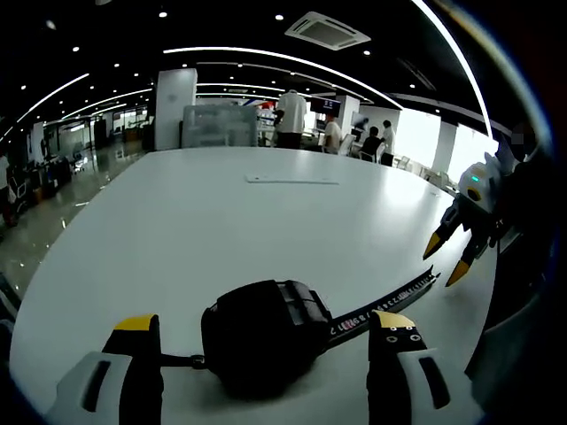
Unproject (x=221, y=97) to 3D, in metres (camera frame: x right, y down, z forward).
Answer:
(-1.679, -3.971, 4.829)

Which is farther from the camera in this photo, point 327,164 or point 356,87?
point 356,87

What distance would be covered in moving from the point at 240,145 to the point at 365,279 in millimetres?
1038

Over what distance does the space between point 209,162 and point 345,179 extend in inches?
19.26

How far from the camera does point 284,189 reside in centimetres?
45.4

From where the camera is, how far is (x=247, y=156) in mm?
728

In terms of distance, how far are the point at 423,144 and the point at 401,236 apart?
223.80 inches

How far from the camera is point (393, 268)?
24.3 centimetres

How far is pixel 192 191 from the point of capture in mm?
384

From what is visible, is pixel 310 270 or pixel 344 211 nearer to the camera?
pixel 310 270

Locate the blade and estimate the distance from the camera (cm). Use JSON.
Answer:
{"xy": [384, 304], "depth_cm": 18.4}

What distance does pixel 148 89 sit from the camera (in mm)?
3504

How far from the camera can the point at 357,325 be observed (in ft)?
0.526

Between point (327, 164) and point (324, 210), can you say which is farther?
point (327, 164)

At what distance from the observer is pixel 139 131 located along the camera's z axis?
11.871 ft

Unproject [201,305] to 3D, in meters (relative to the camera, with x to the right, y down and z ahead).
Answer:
(-0.073, 0.082, 0.164)

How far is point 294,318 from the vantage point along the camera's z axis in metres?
0.079

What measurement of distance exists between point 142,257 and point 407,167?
19.334ft

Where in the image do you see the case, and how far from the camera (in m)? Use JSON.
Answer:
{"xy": [266, 331], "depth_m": 0.075}
